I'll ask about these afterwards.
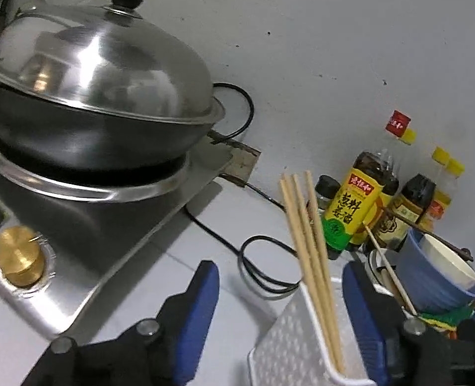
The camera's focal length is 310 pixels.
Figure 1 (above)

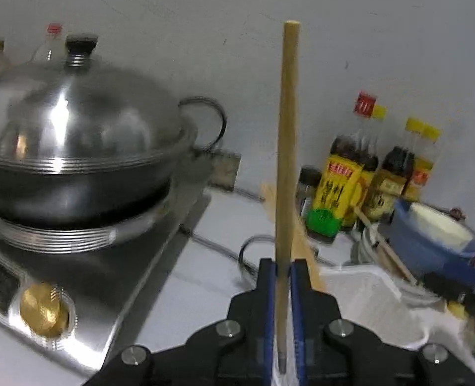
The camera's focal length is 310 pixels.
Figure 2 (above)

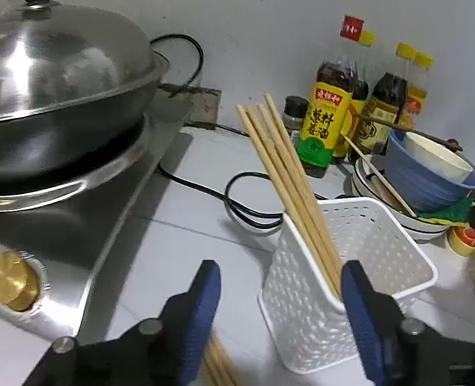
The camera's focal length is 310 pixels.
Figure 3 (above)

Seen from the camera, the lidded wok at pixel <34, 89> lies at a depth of 19.6cm.
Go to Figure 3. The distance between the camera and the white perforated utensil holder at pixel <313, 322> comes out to 18.9cm.
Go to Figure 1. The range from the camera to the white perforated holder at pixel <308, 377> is 17.3cm.
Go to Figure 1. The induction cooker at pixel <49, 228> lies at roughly 21.6cm from the camera.
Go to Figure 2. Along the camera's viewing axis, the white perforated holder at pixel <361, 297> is 28.4cm out.
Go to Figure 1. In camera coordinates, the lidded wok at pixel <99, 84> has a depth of 22.6cm.
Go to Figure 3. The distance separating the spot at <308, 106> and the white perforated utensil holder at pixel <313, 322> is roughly 37.0cm.
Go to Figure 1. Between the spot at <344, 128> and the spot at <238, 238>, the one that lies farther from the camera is the spot at <344, 128>.
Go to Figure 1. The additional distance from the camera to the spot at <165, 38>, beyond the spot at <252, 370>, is 4.8cm.
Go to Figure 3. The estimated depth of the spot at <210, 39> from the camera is 49.3cm.
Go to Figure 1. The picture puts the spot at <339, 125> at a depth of 53.0cm.
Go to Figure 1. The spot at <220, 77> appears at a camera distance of 54.9cm.
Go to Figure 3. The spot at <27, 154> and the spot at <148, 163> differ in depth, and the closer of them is the spot at <27, 154>.
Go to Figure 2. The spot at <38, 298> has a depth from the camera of 18.9cm.
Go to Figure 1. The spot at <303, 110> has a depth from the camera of 53.6cm.
